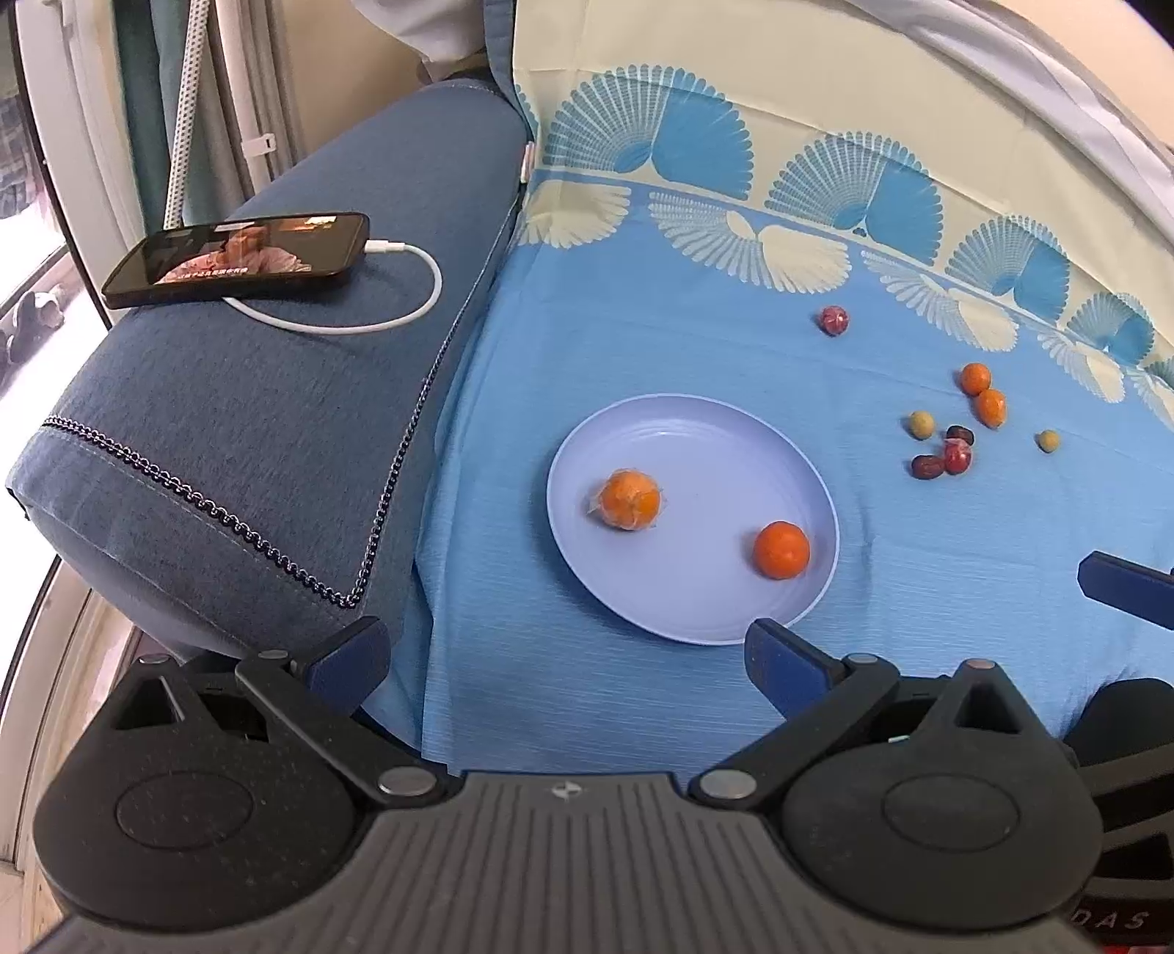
In this photo, which way must the phone at (279, 256) travel vertically to reach the blue cloth at (952, 568): up or down?
Answer:
Down
The blue cloth at (952, 568) doesn't move. Which way, right or left, does the dark blue cushion at (303, 435) need to travel in the image to reach it?
Answer:
Right
With an aperture of 9.8 cm, is the gripper too narrow for the plate at (682, 577)? Return a boolean.
Answer:
True
If the plate at (682, 577) were picked up and set down at the blue cloth at (952, 568), which way would it have moved across the image: left or right?
Answer:
Right
Express, in the camera's frame, the shift needed to bring the plate at (682, 577) to the location of the phone at (279, 256): left/right, up/down, forward/back. Roughly is fine.
Answer:
Left 22 cm, up 18 cm and back 9 cm
